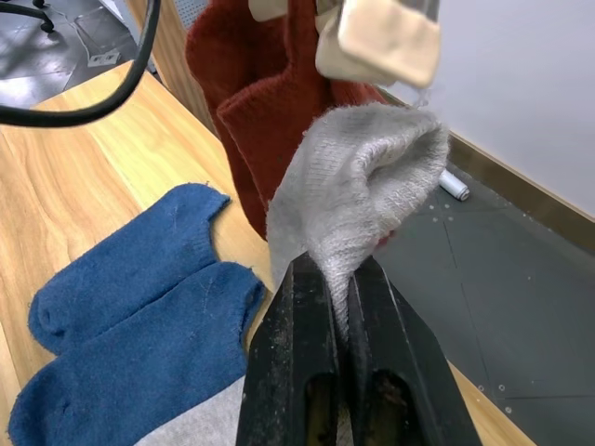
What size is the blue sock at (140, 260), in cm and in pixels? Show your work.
Physical span ≈ 17.5 cm
Endpoints: (33, 332), (225, 204)
Span in pixels = sqrt((225 - 33)^2 + (332 - 204)^2) = 231 px
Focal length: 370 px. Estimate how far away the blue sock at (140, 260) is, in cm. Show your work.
Depth = focal length * physical span / span in pixels = 370 * 17.5 / 231 = 28.0 cm
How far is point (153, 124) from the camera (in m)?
0.411
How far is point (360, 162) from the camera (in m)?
0.075
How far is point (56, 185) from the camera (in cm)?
37.2
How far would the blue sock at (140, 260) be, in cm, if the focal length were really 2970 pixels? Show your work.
Depth = focal length * physical span / span in pixels = 2970 * 17.5 / 231 = 225.0 cm
